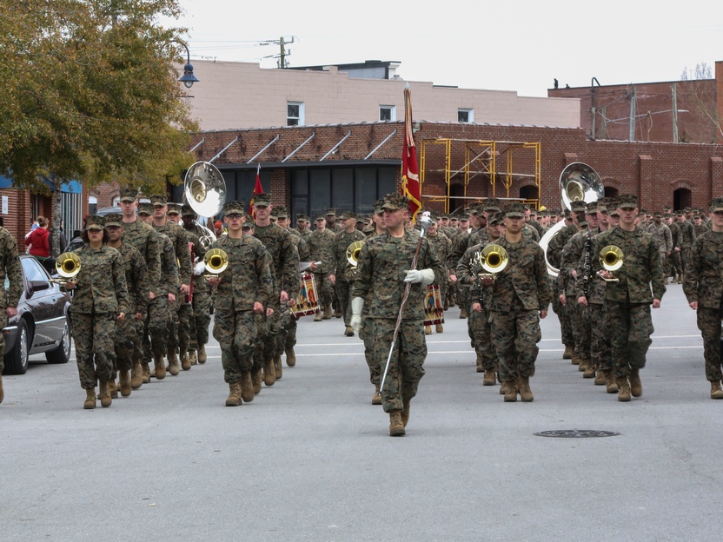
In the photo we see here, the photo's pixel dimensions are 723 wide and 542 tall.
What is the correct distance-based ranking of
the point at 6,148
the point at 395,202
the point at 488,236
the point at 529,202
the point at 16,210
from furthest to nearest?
the point at 529,202 > the point at 16,210 > the point at 6,148 > the point at 488,236 > the point at 395,202

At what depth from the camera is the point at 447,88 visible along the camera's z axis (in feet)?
226

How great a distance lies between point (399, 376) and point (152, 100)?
19.4m

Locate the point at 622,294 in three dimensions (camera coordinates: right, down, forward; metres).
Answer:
(2.71, 0.24, 13.29)

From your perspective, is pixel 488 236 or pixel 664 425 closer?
pixel 664 425

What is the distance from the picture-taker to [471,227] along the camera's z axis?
22645 mm

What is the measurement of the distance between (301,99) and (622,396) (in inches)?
2125

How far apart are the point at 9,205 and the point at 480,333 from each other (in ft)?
96.1

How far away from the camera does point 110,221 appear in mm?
14013

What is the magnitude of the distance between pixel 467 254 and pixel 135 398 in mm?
4051

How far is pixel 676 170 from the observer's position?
193 feet

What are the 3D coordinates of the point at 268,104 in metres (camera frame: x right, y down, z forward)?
(-4.77, -8.50, 65.33)

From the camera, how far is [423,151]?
5071 cm

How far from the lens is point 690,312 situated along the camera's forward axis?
27.9m

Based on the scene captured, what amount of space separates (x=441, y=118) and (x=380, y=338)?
57.5 metres

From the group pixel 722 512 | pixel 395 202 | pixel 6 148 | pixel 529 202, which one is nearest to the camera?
pixel 722 512

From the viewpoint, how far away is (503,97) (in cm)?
6933

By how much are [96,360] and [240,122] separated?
52128 mm

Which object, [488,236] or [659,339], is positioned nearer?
[488,236]

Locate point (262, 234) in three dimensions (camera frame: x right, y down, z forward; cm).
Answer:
(-114, -42, 1462)

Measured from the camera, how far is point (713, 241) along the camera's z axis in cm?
1369

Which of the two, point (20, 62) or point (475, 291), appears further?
point (20, 62)

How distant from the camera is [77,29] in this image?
27504 millimetres
